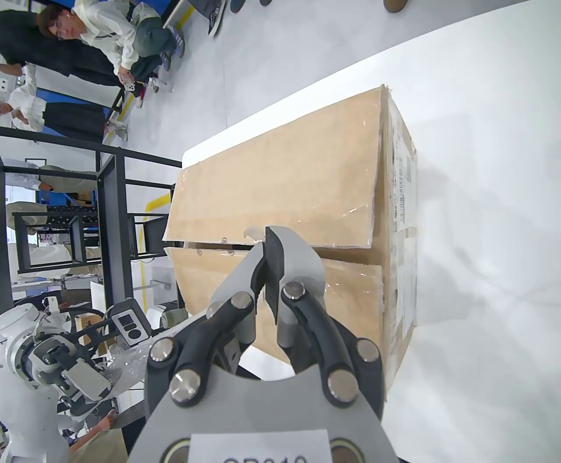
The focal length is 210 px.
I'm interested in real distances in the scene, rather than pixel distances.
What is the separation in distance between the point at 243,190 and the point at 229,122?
145.4 centimetres

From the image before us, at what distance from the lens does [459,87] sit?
237 millimetres

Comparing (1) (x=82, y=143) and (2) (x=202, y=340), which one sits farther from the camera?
(1) (x=82, y=143)

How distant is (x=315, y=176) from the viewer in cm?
17.8

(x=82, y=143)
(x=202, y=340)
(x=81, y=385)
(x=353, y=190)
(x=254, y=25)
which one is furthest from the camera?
(x=254, y=25)

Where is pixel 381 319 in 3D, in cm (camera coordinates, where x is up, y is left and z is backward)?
(-6.2, -7.4, -14.7)

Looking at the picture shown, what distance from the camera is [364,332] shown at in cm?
15.4

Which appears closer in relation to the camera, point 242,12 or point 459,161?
point 459,161

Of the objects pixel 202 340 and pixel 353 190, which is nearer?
pixel 202 340

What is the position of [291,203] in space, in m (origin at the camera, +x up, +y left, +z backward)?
(0.023, -0.014, -0.190)

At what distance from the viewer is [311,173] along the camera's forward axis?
0.595 ft

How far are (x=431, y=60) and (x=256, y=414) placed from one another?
400 mm

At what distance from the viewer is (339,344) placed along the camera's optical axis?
2.61 inches

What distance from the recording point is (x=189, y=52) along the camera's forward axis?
73.97 inches

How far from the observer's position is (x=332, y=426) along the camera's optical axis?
1.97 inches

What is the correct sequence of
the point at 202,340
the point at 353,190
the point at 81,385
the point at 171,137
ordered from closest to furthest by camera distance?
the point at 202,340, the point at 353,190, the point at 81,385, the point at 171,137

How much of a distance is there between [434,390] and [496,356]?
0.295 ft

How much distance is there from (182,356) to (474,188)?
328 mm

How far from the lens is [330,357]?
6.3cm

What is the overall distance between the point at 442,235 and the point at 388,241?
167 mm

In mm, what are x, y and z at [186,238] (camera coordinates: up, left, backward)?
(-12, 125, -298)

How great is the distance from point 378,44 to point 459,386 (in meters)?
1.204

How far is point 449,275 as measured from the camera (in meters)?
0.257
